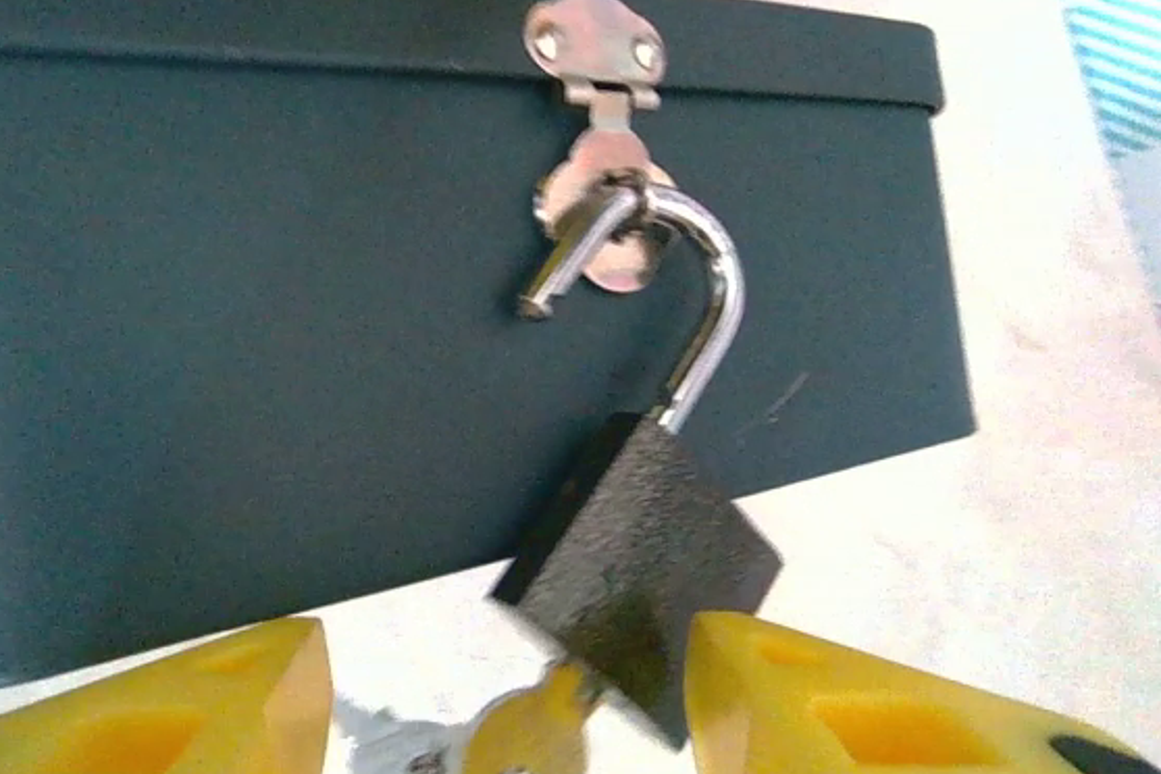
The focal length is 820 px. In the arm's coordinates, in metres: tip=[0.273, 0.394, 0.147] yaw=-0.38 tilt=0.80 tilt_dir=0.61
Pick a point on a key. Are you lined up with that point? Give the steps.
Key: at (521, 758)
Going straight down, the gripper lands at: (506, 659)
Offset right in the image ≈ 0.002 m
Offset up in the image ≈ -0.011 m
Image right, in the arm's axes = (cos(yaw), sin(yaw)) = (cos(-0.38), sin(-0.38)) = (0.929, -0.371)
Image up, in the arm's axes = (-sin(yaw), cos(yaw)) = (0.371, 0.929)
Move = offset right * image right + offset up * image up = 0.002 * (0.929, -0.371) + (-0.011) * (0.371, 0.929) = (-0.002, -0.011) m
Target = tip + move = (0.273, 0.394) + (-0.002, -0.011) = (0.271, 0.383) m
Length of the move = sqrt((-0.002)^2 + (-0.011)^2) = 0.011 m
Lined up (within 0.02 m)? 0.011 < 0.02, so yes
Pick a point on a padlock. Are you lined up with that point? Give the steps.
Padlock: at (639, 566)
Going straight down, the gripper lands at: (506, 659)
Offset right in the image ≈ 0.016 m
Offset up in the image ≈ 0.009 m
Image right, in the arm's axes = (cos(yaw), sin(yaw)) = (cos(-0.38), sin(-0.38)) = (0.929, -0.371)
Image up, in the arm's axes = (-sin(yaw), cos(yaw)) = (0.371, 0.929)
Move = offset right * image right + offset up * image up = 0.016 * (0.929, -0.371) + 0.009 * (0.371, 0.929) = (0.018, 0.002) m
Target = tip + move = (0.273, 0.394) + (0.018, 0.002) = (0.291, 0.396) m
Length of the move = sqrt(0.018^2 + 0.002^2) = 0.018 m
Lined up (within 0.02 m)? 0.018 < 0.02, so yes
